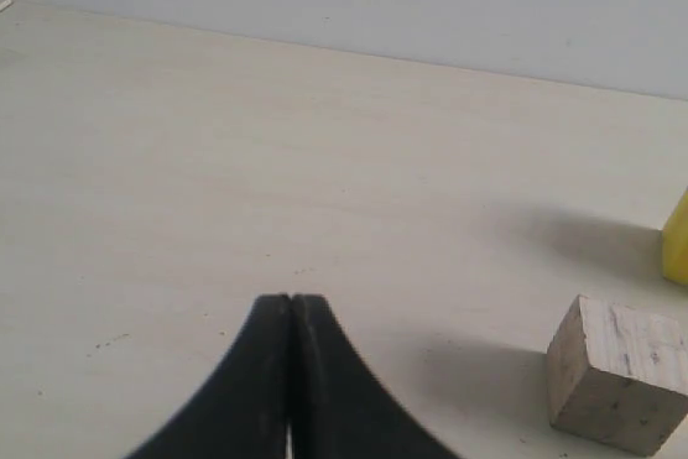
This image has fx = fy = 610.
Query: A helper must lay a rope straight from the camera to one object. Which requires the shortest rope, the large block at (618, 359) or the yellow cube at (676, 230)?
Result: The large block.
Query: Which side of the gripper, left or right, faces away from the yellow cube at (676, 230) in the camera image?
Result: Left.
